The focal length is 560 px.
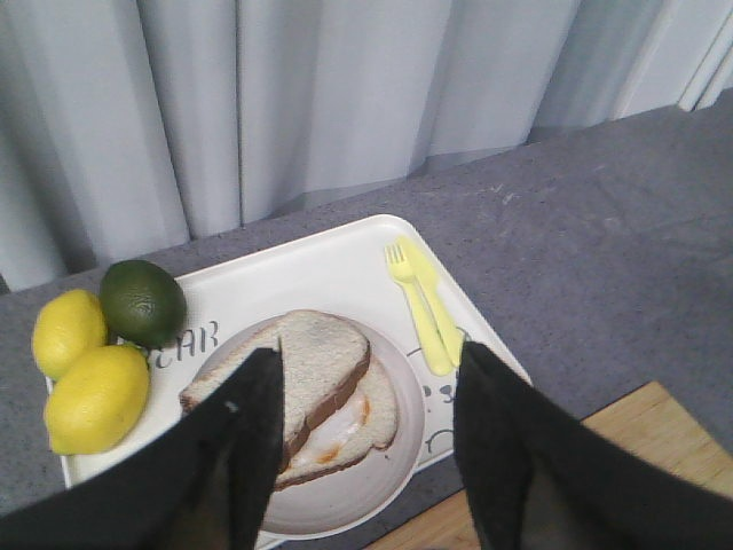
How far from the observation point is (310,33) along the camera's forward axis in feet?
1.78

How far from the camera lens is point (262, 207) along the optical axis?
62.4cm

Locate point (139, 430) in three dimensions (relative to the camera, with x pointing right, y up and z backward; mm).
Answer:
(-181, -143, -448)

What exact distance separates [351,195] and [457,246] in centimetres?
15.8

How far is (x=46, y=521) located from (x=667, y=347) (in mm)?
594

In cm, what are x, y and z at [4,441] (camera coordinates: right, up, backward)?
(-28.0, -14.8, -43.5)

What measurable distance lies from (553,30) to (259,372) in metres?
0.65

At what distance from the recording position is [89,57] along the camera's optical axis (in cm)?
41.4

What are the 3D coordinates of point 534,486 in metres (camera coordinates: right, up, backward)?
(0.022, -0.031, -0.074)

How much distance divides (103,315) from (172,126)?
0.17 meters

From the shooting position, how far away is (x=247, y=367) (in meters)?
0.10

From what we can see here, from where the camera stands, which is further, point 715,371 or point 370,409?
point 715,371

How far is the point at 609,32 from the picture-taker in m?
0.70

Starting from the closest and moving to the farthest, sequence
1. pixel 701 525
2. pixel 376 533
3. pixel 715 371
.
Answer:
pixel 701 525 < pixel 376 533 < pixel 715 371

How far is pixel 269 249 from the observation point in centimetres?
57.3

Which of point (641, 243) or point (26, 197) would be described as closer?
point (26, 197)

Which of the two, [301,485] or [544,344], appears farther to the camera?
[544,344]

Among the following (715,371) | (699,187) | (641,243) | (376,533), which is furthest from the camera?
(699,187)

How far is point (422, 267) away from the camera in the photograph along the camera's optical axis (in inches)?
22.95

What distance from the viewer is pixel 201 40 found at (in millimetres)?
446

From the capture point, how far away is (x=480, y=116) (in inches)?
28.35

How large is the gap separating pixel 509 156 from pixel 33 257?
1.803ft

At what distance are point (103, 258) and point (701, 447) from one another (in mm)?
580
